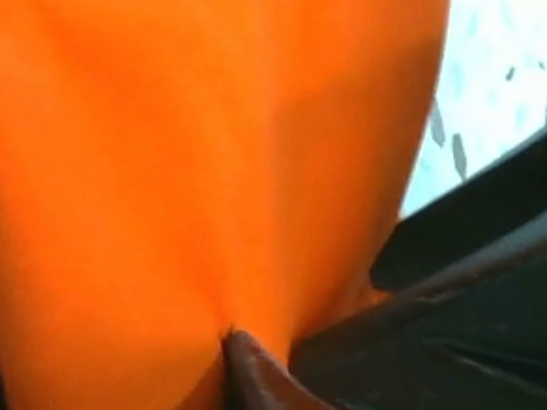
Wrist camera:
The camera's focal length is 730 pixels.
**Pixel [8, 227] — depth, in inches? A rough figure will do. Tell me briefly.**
The camera sees pixel [8, 227] at a depth of 4 in.

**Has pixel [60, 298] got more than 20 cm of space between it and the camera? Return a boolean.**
False

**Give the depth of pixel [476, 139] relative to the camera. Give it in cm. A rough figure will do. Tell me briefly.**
The camera is separated from pixel [476, 139] by 33 cm.

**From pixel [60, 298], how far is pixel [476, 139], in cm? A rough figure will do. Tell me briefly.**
The vector from pixel [60, 298] to pixel [476, 139] has a length of 27 cm.

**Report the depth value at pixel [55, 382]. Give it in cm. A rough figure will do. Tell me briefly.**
The range from the camera to pixel [55, 382] is 10 cm.

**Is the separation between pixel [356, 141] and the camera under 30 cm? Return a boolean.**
True

